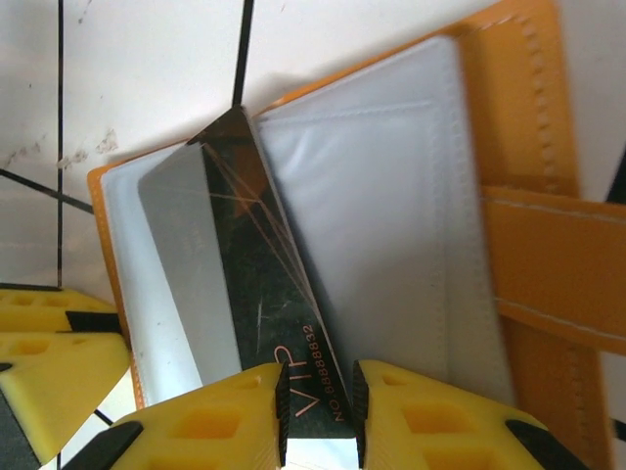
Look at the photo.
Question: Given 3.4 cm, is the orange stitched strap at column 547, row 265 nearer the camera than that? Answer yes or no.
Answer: No

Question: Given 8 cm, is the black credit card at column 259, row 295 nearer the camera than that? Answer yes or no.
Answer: No

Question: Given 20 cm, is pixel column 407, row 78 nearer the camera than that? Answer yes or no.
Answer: Yes

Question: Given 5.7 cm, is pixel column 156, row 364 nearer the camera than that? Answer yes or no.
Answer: No

